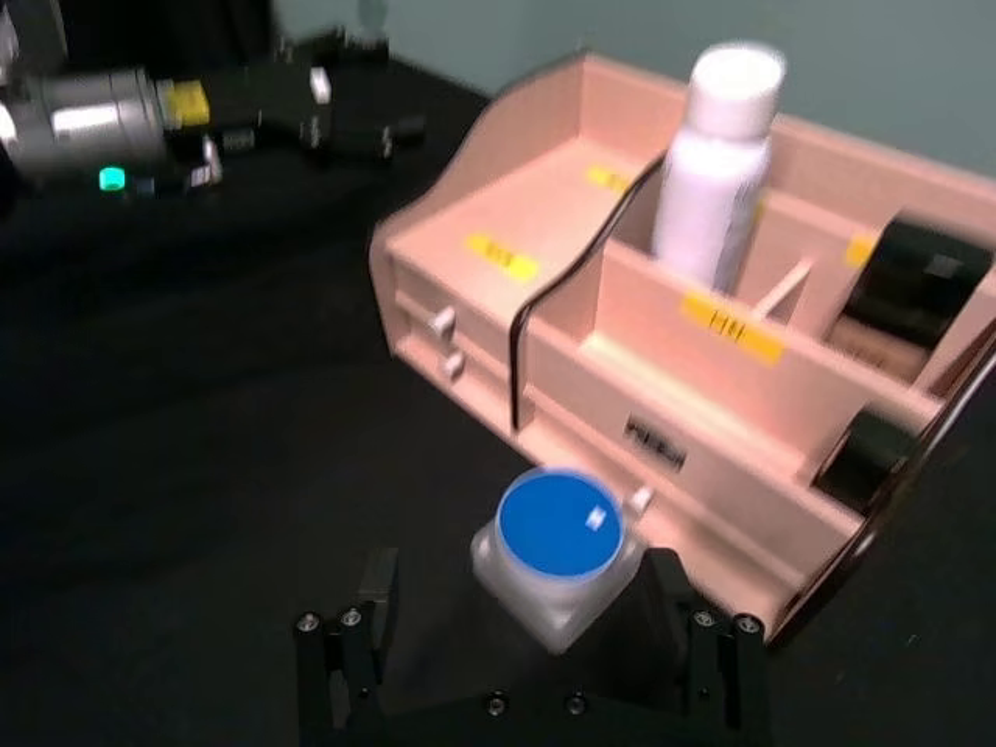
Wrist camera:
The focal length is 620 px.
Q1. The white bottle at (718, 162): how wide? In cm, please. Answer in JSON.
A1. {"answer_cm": 4.2}

